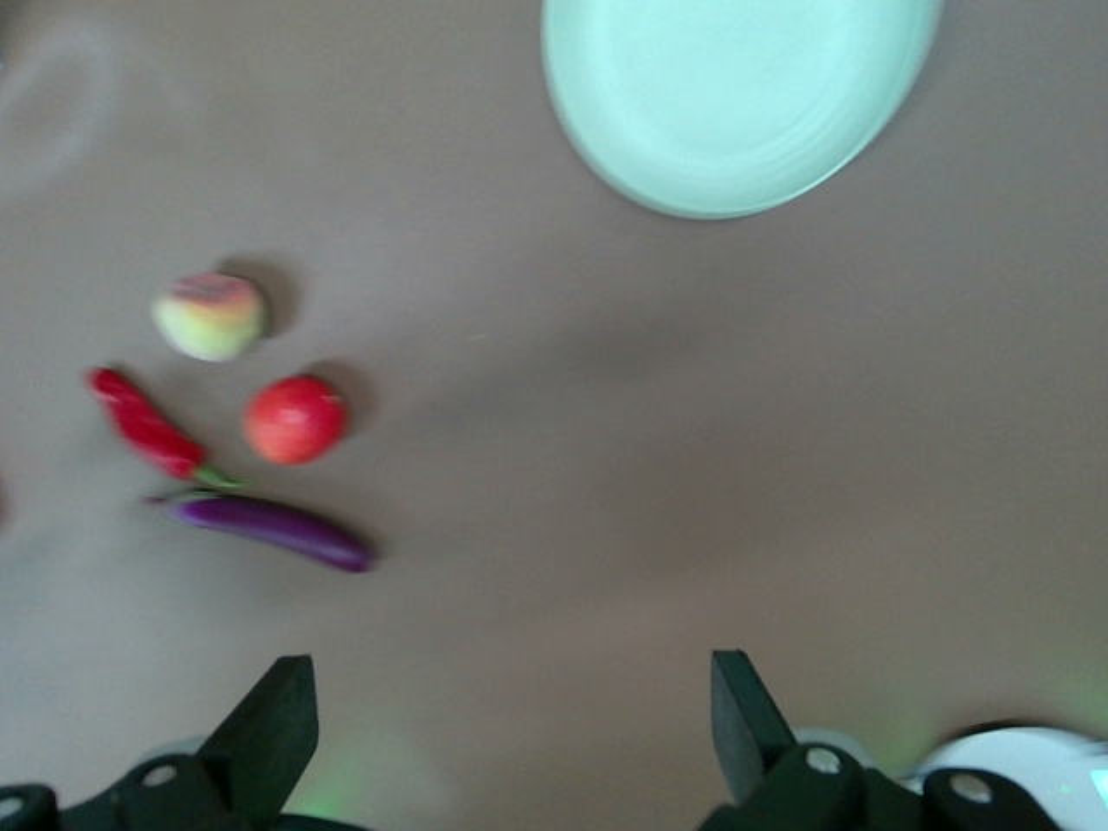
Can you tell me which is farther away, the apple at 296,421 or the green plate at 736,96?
That's the apple.
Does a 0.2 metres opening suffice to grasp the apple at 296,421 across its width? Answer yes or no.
Yes.
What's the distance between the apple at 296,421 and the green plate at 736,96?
About 415 millimetres, straight-line.
